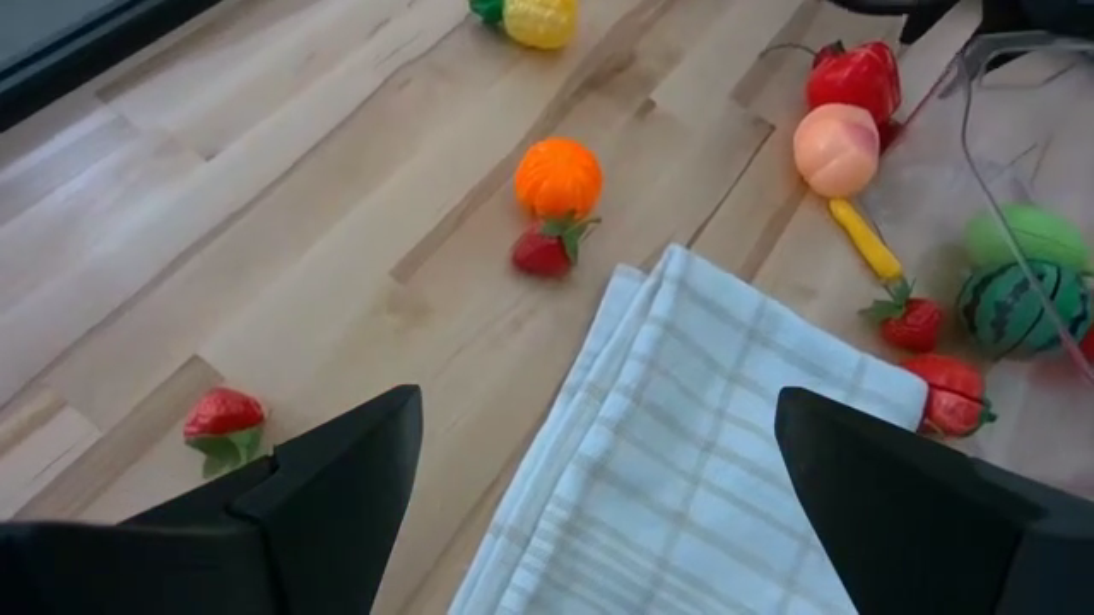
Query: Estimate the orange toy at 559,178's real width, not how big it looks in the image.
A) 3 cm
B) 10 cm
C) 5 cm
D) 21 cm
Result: C
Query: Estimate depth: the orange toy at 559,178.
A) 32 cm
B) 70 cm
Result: A
